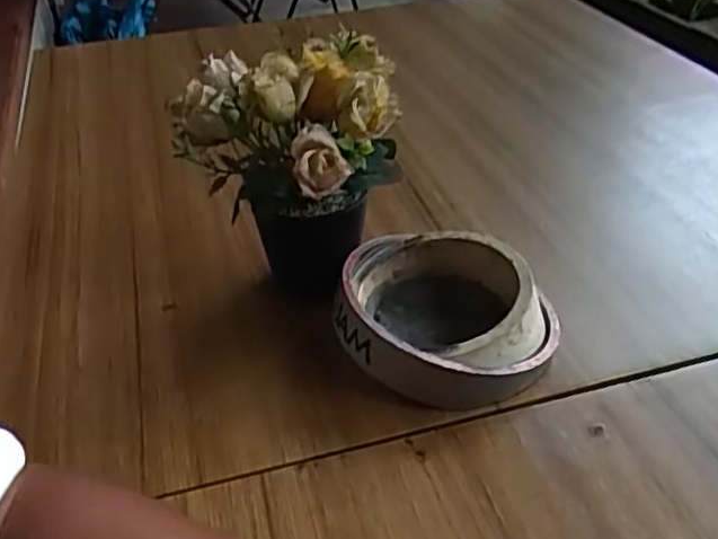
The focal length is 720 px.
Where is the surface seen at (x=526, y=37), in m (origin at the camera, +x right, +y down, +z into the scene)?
(0.266, -0.368, 1.149)

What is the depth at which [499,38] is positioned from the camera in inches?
44.13

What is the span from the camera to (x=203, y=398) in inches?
16.66

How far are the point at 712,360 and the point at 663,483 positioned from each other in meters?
0.107

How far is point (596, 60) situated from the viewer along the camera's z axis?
1231mm

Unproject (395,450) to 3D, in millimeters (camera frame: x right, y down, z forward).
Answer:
(19, 98, 391)

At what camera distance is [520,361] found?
1.360 ft

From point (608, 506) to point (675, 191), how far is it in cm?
33.6

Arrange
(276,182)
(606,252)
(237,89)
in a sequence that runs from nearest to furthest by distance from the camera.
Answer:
(237,89) < (276,182) < (606,252)

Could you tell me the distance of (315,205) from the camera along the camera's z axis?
449 millimetres

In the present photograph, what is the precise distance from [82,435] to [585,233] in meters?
0.382

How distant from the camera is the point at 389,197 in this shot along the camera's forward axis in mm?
615

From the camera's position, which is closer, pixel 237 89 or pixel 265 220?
pixel 237 89

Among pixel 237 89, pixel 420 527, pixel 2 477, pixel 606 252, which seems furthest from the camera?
pixel 606 252

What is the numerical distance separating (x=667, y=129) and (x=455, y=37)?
0.447 m

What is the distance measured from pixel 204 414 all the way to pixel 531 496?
185mm

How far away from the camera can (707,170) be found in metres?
0.635

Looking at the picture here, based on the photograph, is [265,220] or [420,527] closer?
[420,527]

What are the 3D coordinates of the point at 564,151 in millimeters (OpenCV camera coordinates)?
(198, -114, 699)

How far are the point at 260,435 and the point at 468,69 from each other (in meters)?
0.811

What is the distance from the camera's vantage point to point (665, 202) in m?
0.590

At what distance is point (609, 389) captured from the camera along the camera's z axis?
42.1cm

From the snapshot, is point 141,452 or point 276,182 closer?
point 141,452
